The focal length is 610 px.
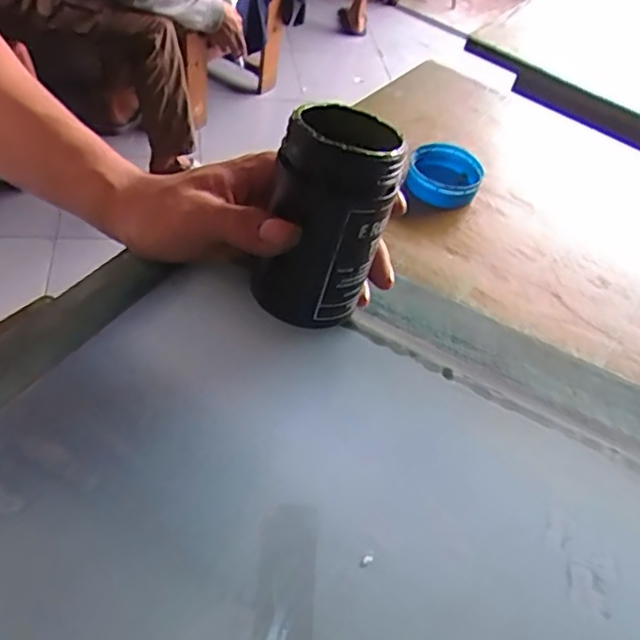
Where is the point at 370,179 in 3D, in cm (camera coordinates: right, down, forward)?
(2.2, -6.2, 26.9)

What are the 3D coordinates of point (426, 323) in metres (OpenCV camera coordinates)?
(0.062, 0.002, 0.355)

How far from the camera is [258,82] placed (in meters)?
2.31

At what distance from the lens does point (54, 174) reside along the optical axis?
0.35m

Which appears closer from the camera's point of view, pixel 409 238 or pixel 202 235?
pixel 202 235

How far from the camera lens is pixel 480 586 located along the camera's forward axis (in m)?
0.25

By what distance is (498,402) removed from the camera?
0.32 meters

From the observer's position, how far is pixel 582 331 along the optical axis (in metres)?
0.43

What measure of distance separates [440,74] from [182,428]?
1.589 ft

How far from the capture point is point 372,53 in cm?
271.3

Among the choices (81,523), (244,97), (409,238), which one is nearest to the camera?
(81,523)

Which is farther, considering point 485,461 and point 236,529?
point 485,461

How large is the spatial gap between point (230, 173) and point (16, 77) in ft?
0.51

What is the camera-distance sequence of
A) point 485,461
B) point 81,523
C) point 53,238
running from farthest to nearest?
1. point 53,238
2. point 485,461
3. point 81,523

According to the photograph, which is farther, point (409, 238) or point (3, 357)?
point (409, 238)

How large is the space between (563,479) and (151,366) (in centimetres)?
21.4

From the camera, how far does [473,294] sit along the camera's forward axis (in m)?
0.44

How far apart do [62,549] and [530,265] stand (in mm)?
373

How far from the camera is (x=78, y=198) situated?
1.158 feet

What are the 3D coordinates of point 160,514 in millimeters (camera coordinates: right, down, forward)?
(-69, 84, 265)

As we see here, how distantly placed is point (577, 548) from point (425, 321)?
14.3 cm

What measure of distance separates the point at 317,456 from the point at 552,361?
145mm

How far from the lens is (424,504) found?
279 mm
